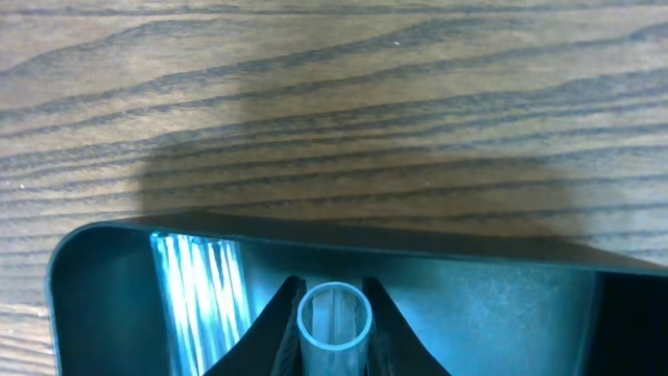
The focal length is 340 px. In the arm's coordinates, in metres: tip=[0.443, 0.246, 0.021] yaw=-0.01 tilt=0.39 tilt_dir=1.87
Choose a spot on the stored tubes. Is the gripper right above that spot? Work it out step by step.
Stored tubes: pixel (198, 287)
Going straight down, the gripper lands at: (343, 262)
Error right in the image: about -0.057 m
Error up in the image: about -0.015 m
Image right, in the arm's axes = (cos(yaw), sin(yaw)) = (cos(-0.01), sin(-0.01)) = (1.000, -0.010)
Image up, in the arm's axes = (-sin(yaw), cos(yaw)) = (0.010, 1.000)
Move = error right * image right + error up * image up = -0.057 * (1.000, -0.010) + (-0.015) * (0.010, 1.000) = (-0.057, -0.014) m
New position = tip + move = (0.443, 0.246) + (-0.057, -0.014) = (0.386, 0.232) m
Length of the move = sqrt((-0.057)^2 + (-0.014)^2) = 0.059 m
Lined up (within 0.02 m)? 0.059 >= 0.02, so no
